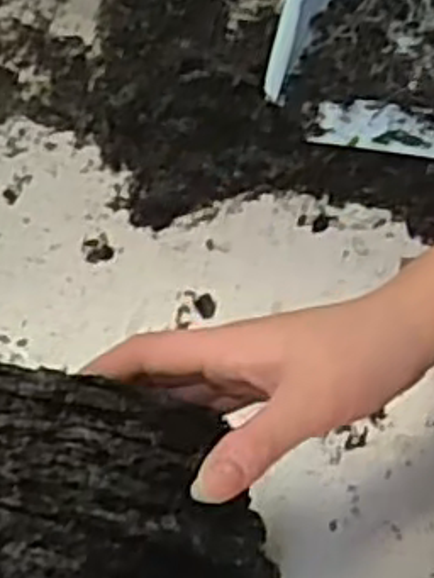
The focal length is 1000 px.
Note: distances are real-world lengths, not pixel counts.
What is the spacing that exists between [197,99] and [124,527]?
369 mm

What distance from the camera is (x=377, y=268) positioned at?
63.2cm

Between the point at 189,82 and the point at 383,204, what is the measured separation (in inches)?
6.26

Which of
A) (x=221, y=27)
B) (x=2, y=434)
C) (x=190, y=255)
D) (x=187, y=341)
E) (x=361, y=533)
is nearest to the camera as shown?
(x=2, y=434)

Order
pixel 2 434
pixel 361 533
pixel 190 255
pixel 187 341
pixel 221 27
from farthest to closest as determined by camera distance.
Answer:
pixel 221 27 → pixel 190 255 → pixel 361 533 → pixel 187 341 → pixel 2 434

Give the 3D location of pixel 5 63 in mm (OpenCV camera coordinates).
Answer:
(-156, -167, 730)

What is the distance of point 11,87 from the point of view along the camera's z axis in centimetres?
72.0

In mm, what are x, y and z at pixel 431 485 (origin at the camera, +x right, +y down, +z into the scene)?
(120, 109, 571)

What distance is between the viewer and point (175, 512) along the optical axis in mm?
395

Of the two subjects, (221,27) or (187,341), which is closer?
(187,341)

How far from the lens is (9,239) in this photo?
66.7 centimetres

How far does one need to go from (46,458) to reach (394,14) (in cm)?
45.7

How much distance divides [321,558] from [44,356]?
20.4 centimetres

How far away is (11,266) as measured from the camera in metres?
0.657

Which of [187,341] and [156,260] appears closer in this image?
[187,341]

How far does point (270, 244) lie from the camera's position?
0.647 meters

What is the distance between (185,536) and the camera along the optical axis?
392 millimetres

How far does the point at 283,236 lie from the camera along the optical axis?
64.8 cm

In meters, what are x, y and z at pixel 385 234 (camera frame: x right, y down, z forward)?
(0.108, -0.035, 0.640)

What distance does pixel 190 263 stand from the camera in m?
0.646

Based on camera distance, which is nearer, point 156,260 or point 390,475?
point 390,475

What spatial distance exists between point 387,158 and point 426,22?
0.125 m

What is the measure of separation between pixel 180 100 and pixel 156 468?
342 millimetres
